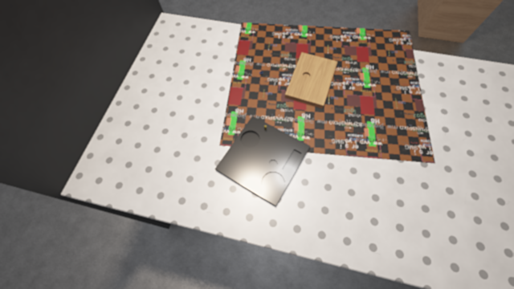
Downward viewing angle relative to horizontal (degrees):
66 deg
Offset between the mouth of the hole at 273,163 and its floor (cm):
0.4 cm
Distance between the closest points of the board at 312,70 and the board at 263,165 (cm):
9.8 cm
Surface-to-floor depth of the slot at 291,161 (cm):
0.7 cm
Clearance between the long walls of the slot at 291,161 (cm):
2.0 cm
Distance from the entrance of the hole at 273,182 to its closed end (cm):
0.5 cm
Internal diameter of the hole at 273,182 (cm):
5.3 cm
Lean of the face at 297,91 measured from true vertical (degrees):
90 deg
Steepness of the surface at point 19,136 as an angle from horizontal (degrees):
90 deg
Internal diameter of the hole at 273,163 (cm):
2.0 cm
